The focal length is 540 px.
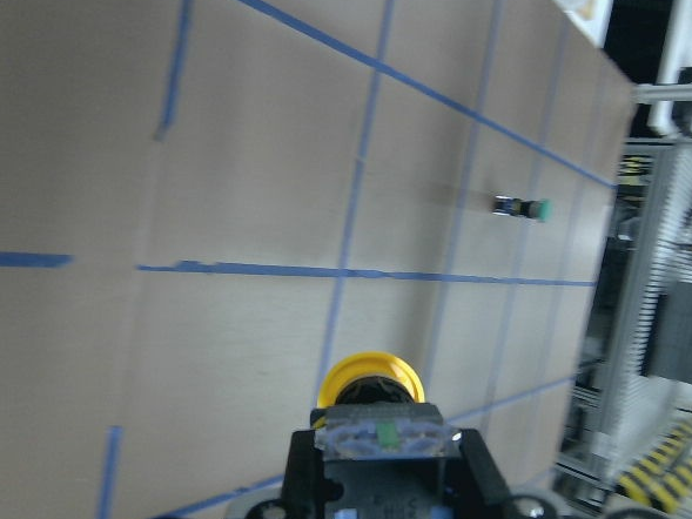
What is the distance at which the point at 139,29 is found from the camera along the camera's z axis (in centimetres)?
41.6

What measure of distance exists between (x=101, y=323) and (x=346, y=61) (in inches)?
14.34

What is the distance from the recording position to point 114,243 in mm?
428

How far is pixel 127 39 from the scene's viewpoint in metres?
0.411

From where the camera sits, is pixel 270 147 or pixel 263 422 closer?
pixel 270 147

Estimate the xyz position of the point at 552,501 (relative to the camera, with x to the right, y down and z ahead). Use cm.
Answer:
(4.4, 5.1, 11.4)

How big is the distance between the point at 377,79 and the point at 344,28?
0.241ft

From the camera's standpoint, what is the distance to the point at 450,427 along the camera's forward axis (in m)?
0.139

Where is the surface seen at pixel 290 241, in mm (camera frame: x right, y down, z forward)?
(-58, -19, 570)

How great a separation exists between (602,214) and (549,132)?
1.349ft

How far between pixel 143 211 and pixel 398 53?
1.226 ft

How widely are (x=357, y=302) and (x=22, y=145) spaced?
40.4 centimetres

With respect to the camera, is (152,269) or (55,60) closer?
(55,60)

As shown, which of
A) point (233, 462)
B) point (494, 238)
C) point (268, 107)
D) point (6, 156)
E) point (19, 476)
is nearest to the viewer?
point (6, 156)

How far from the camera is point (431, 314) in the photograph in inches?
31.90

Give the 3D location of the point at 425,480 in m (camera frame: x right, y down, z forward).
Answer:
(0.019, 0.052, 0.127)

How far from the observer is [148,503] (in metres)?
0.490

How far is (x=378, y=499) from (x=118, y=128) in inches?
14.85

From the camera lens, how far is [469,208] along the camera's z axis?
841 mm

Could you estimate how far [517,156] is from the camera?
932mm

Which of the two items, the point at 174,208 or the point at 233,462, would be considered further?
the point at 233,462

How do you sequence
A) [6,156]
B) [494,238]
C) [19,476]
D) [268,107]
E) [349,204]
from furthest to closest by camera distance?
[494,238] > [349,204] > [268,107] > [19,476] > [6,156]

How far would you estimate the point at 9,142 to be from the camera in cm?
36.3
